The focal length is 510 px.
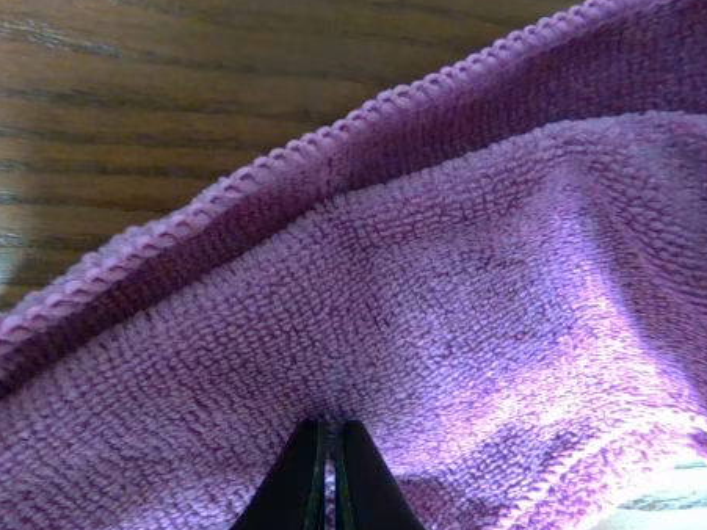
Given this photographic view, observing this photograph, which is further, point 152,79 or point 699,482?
point 699,482

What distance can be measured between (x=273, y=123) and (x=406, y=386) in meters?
0.06

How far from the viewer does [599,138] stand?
0.10 metres

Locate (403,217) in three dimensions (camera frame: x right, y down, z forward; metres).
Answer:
(0.009, -0.009, 0.095)

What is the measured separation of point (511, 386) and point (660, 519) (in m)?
0.08

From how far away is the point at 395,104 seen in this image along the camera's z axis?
9.0 cm

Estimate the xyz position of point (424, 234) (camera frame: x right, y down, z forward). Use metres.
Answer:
(0.013, -0.006, 0.097)

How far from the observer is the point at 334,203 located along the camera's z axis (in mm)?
92

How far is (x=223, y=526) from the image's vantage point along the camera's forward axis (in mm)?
94

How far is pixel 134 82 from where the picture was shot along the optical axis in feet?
0.26

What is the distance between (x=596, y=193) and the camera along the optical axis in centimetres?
10.2

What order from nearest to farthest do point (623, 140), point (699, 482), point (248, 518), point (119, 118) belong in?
point (248, 518)
point (119, 118)
point (623, 140)
point (699, 482)

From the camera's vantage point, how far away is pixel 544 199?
0.335ft

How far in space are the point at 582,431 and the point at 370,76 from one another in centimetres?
9.0

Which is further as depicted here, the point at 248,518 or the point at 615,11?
the point at 615,11

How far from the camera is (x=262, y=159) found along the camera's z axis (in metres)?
0.09

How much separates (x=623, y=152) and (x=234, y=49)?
7.5 centimetres

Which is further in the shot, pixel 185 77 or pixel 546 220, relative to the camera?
pixel 546 220

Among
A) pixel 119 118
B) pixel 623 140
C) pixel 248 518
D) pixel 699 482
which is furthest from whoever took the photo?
pixel 699 482

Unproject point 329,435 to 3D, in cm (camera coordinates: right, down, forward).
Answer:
(-0.5, 3.2, 9.6)

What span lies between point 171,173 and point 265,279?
2.4 cm

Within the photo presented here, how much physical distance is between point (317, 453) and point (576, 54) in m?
0.09

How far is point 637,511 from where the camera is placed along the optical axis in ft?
0.46
